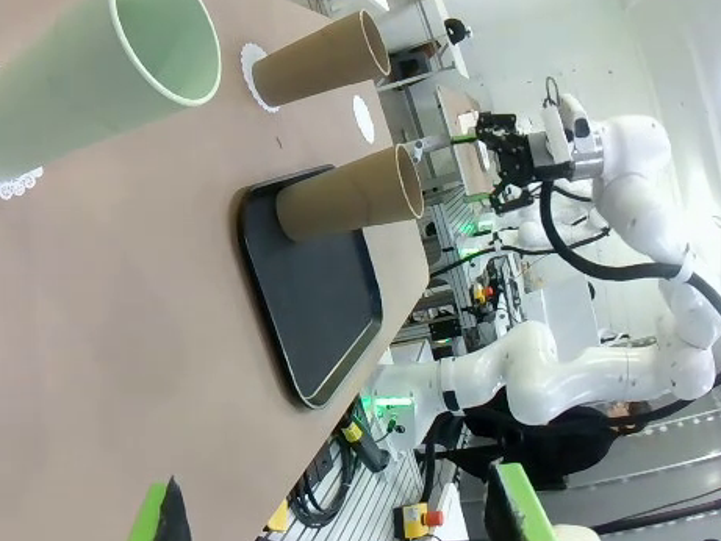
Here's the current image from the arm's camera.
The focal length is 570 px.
Please tell me the depth of the mint cup at 94,63 as seen from the camera. Use m. Just the number.
=> 0.226
What depth would a depth sensor at the camera report for the surface at 391,261? Use m. Just the number.
=> 1.033
Estimate the camera's range to the surface at 107,38. Use m. Just the number.
=> 0.218
In terms of distance to the camera, which is greater: the surface at 434,408 or the surface at 202,127?
=> surface at 434,408
From this vantage point, how far off is the surface at 452,232? Use m. Just the number.
=> 2.725
Estimate how far from the lens the surface at 660,7 is. Use m. Just the number.
=> 3.608
From where this photo was taken, how far away is the surface at 668,38? Use m. Just the number.
=> 3.698
Tell me the distance between the mint cup at 94,63 and the surface at 107,38. Use m. Just the number.
=> 0.015
